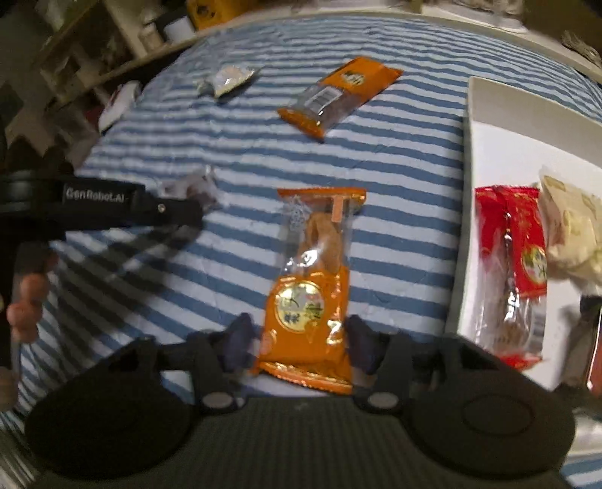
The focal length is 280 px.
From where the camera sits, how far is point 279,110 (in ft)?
0.816

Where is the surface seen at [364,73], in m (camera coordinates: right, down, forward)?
(0.062, -0.177, 0.226)

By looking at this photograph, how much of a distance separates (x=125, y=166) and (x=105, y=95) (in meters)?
0.832

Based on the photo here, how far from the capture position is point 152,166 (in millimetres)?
265

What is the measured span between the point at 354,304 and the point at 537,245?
5.24 inches

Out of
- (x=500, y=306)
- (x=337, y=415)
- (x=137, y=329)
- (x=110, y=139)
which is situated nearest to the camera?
(x=337, y=415)

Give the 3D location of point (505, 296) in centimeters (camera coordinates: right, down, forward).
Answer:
(12.8, 2.6, 13.9)

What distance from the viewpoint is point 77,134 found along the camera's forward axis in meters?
1.002

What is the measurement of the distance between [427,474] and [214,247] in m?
0.203

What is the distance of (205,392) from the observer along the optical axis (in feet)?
0.194

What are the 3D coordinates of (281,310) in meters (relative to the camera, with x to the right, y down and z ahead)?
(-0.010, 0.027, 0.137)

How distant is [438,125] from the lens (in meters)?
0.220

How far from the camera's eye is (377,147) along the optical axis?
8.72 inches

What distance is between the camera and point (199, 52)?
0.388m

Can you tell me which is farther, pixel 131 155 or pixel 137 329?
pixel 131 155

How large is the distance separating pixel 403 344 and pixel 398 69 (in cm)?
28.2

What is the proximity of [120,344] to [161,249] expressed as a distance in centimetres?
8.9

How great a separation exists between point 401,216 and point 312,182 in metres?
0.075

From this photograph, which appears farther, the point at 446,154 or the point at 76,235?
the point at 76,235

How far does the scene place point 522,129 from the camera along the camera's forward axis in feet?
0.630

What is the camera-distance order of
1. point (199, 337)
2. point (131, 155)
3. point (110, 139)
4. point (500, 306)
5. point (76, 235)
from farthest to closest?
point (110, 139) > point (131, 155) > point (76, 235) > point (500, 306) > point (199, 337)

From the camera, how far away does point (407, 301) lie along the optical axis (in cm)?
17.3
